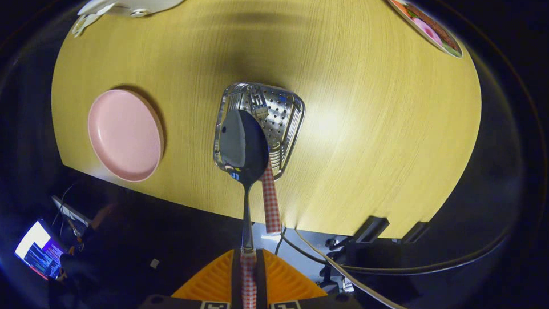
For this image, determine the depth of the round wooden table at (x=383, y=137).
Answer:
The depth is 9.8 inches.
distance from camera to the pink plate at (x=125, y=134)?
Answer:
Roughly 10.9 inches.
How far does the camera sit from point (x=338, y=102)?
Answer:
Looks like 9.3 inches.
farther from camera: point (x=306, y=64) or point (x=379, y=173)?
Answer:
point (x=379, y=173)
Is the distance from the camera to point (x=171, y=165) smaller than the distance from the camera to point (x=410, y=163)?
Answer:
No.
what is distance of point (x=117, y=153) to the camera
Answer:
11.7 inches from the camera.
How far is point (x=164, y=129) from where the picture was taken?
Answer:
10.8 inches, roughly.
Using depth, how far is the round wooden table at (x=383, y=137) from the pink plate at (x=125, y=134)?
Answer:
About 17.6 inches apart.
